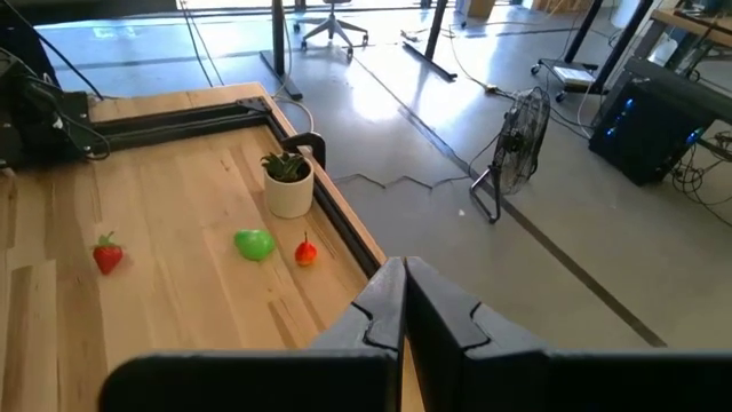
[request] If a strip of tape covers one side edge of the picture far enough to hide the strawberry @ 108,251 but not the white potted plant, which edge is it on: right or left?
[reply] Left.
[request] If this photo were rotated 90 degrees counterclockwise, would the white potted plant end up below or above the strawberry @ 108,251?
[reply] Above.
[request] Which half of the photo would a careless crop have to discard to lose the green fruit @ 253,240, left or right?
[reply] Left.
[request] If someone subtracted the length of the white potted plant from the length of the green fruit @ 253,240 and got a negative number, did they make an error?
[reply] No.
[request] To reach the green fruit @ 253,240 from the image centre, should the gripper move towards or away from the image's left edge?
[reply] Towards.
